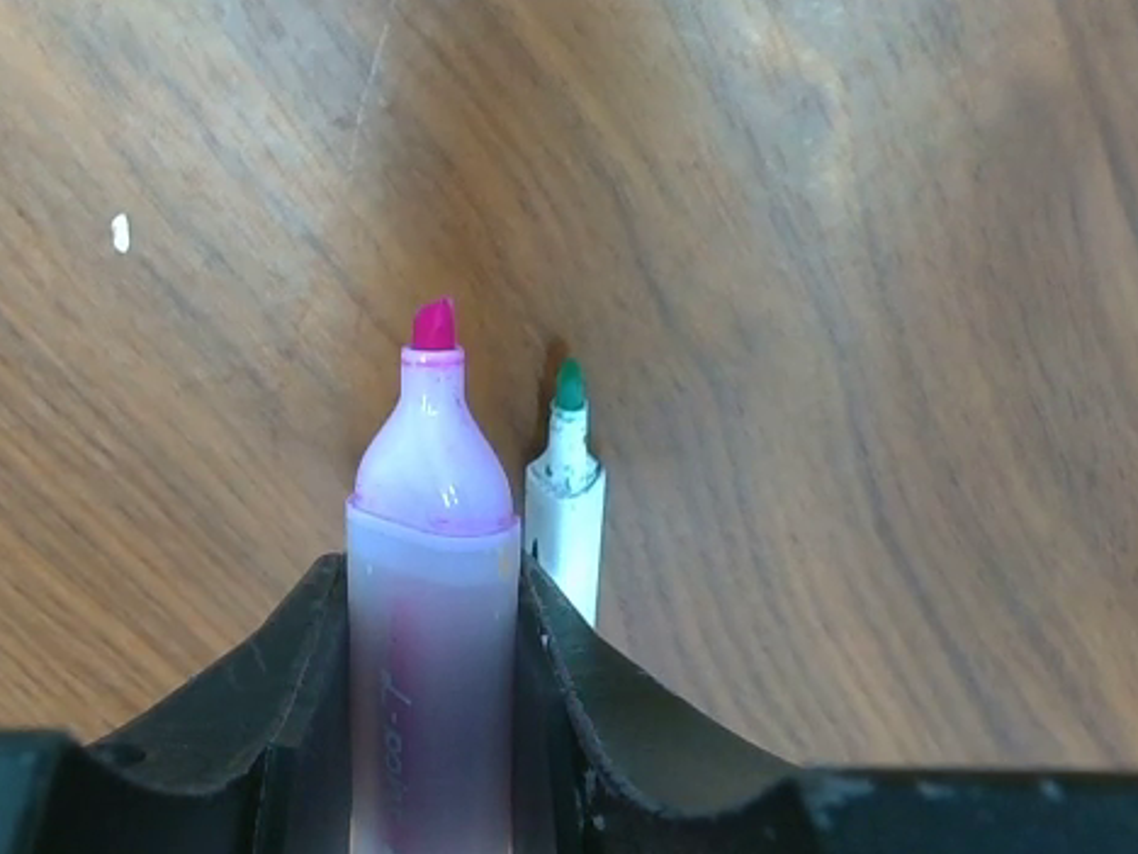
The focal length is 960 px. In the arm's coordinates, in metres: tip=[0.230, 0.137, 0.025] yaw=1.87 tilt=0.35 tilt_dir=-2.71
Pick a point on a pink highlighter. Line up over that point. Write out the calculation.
Pink highlighter: at (429, 512)
Going straight down, the gripper lands at: (431, 570)
Offset right in the image: about 0.001 m
Offset up in the image: about 0.020 m
Image right, in the arm's axes = (cos(yaw), sin(yaw)) = (cos(1.87), sin(1.87)) = (-0.295, 0.956)
Image up, in the arm's axes = (-sin(yaw), cos(yaw)) = (-0.956, -0.295)
Move = offset right * image right + offset up * image up = 0.001 * (-0.295, 0.956) + 0.020 * (-0.956, -0.295) = (-0.019, -0.005) m
New position = tip + move = (0.230, 0.137) + (-0.019, -0.005) = (0.211, 0.132) m
Distance to move = sqrt((-0.019)^2 + (-0.005)^2) = 0.01965 m
Lined up to begin with (within 0.02 m)? 0.01965 < 0.02, so yes
